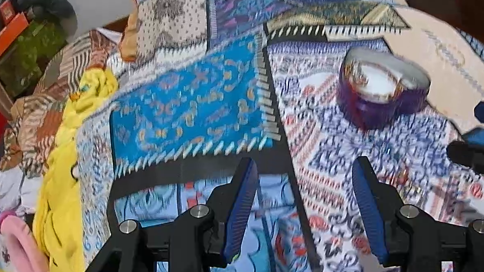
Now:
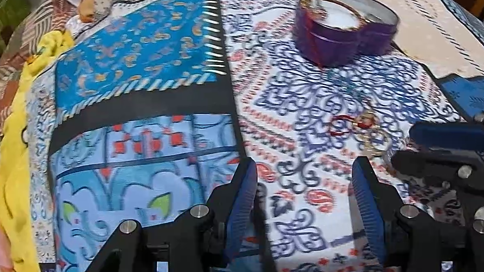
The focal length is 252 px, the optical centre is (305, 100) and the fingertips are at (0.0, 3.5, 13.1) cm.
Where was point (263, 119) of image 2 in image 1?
[316, 179]
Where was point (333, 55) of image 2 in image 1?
[373, 118]
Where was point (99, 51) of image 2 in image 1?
[157, 108]
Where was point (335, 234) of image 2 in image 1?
[374, 271]
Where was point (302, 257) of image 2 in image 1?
out of view
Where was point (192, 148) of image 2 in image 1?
[259, 205]
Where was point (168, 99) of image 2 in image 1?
[232, 161]
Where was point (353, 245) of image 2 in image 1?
out of view
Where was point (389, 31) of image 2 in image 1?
[422, 93]
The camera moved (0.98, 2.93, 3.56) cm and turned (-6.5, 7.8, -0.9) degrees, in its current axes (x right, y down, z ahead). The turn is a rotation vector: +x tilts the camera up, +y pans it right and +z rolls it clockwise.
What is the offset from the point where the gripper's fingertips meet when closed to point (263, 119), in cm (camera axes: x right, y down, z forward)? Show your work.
Same point in image 1: (316, 179)
Lens distortion: too large to triangulate
Depth by eye ≈ 17.3 cm
Right of the camera = (x - centre x) · depth / focal length = (263 - 305) · 17.3 / 252 = -2.9 cm
Down from the camera = (y - centre y) · depth / focal length = (119 - 100) · 17.3 / 252 = 1.3 cm
From the fingertips = (right, down, depth) - fingertips = (-2.9, 1.3, 17.3) - (0.0, 3.5, 13.1) = (-2.9, -2.2, 4.2) cm
Between the fingers? no
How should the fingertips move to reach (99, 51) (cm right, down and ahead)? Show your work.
Same point in image 1: (157, 108)
Lens distortion: too large to triangulate
Depth by eye ≈ 19.4 cm
Right of the camera ≈ -21.5 cm
Down from the camera ≈ -5.1 cm
From the fingertips = (right, down, depth) - fingertips = (-21.5, -5.1, 19.4) - (0.0, 3.5, 13.1) = (-21.5, -8.6, 6.3) cm
Between the fingers? no
